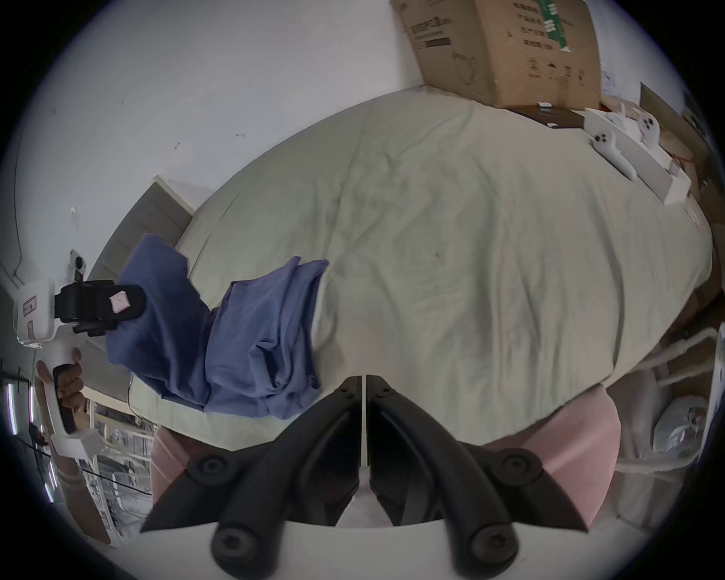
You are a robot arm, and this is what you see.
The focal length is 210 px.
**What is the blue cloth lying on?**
The blue cloth is lying on a pale green sheet.

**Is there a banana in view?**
No, there is no banana in view.

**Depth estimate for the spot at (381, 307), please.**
8.2 inches

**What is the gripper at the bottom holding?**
Nothing

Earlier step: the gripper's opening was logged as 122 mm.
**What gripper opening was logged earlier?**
122 mm

